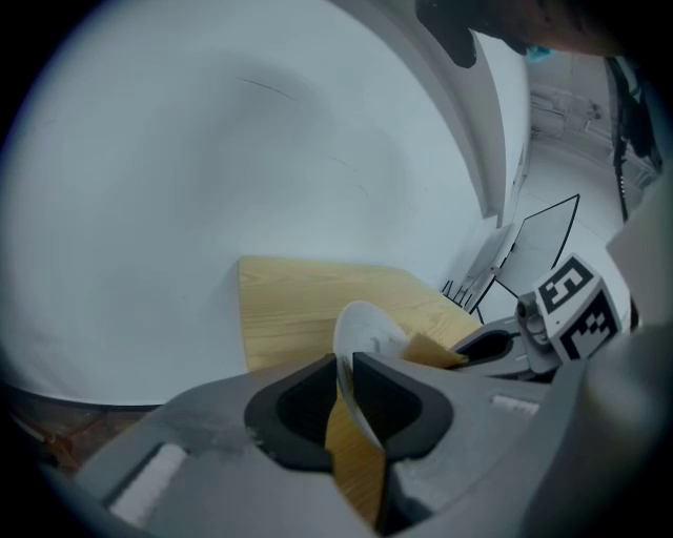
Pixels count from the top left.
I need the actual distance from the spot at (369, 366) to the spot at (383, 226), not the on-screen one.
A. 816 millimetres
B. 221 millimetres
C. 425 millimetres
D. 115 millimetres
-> C
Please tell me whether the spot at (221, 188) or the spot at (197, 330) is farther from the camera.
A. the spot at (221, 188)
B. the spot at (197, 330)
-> B
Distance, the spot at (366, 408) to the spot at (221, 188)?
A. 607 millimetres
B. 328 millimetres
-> B
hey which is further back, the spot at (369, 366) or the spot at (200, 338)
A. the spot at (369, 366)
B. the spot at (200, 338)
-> B
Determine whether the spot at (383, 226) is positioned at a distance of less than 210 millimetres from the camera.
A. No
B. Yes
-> A
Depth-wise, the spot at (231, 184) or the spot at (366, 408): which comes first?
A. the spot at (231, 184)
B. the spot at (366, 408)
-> B
